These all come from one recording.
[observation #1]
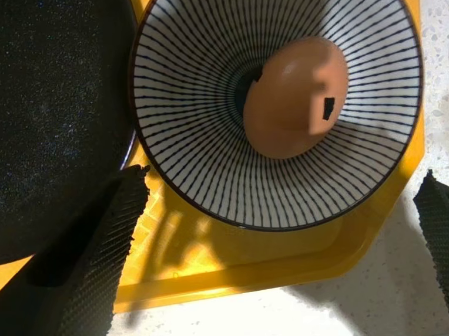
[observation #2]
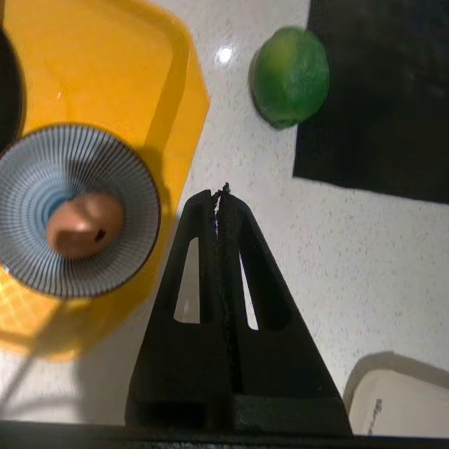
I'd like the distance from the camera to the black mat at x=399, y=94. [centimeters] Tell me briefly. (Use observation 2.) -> Measured from the camera, the black mat at x=399, y=94 is 44.7 centimetres away.
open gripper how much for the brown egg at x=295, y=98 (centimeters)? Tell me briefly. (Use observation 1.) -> The brown egg at x=295, y=98 has a width of 4.0 centimetres.
